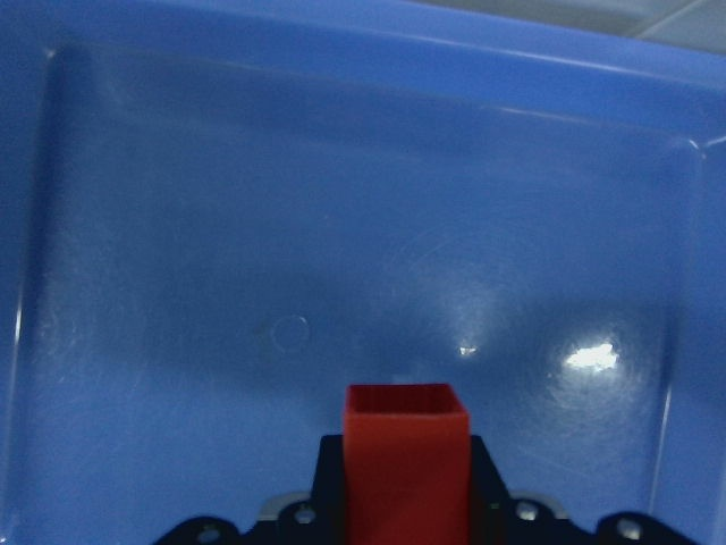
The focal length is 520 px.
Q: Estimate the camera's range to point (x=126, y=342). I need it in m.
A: Point (x=126, y=342) sits about 0.219 m away.
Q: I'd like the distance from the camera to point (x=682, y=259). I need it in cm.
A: Depth: 23.6 cm.
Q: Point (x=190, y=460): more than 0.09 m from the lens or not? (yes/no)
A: yes
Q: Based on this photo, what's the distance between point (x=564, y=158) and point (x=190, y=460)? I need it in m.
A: Roughly 0.207 m.
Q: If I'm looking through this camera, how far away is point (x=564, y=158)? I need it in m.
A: That's 0.229 m.
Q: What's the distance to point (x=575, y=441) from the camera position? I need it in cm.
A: Maybe 23.6 cm.
